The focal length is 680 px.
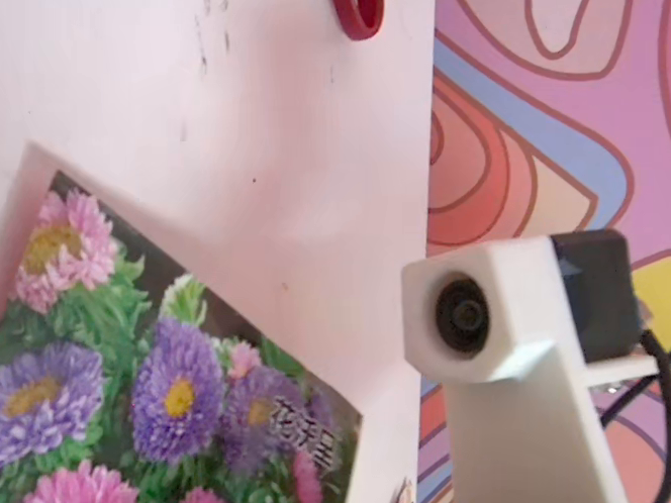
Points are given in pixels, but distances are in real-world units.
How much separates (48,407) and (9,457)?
0.012 m

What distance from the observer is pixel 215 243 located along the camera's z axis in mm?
198

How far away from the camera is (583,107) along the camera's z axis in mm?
552

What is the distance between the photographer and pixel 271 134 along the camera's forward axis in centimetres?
23.6

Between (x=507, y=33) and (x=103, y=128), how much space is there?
459 mm

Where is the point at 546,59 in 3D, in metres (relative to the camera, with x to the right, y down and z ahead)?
(0.128, -0.115, 0.558)

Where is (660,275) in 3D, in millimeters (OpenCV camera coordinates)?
(198, 22, 540)

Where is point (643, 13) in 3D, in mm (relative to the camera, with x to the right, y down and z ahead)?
(177, -132, 544)

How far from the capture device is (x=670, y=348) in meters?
0.536

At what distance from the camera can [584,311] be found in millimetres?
201

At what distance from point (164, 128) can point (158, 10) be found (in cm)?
2.5

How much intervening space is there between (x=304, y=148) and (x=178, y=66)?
94 millimetres

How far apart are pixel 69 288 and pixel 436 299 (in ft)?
0.383

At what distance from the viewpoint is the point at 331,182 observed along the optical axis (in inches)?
11.84

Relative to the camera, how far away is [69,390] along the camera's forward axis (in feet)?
0.402

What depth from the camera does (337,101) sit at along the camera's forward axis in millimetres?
305

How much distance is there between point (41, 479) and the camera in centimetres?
11.4

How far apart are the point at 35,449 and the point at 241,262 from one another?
0.107 meters
